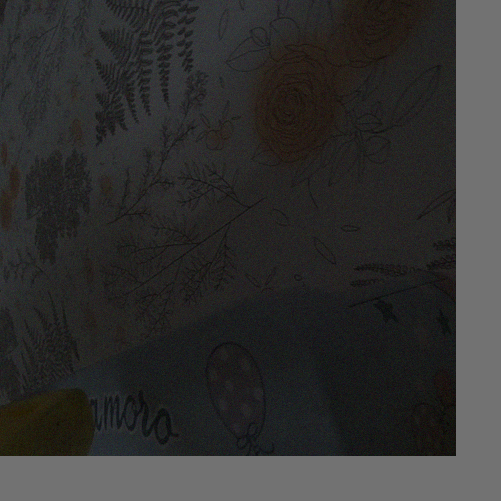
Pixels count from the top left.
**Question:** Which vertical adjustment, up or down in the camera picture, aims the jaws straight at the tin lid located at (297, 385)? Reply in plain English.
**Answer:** Judging by the wrist camera, the tool tip reaches alignment with the tin lid located at (297, 385) by moving up.

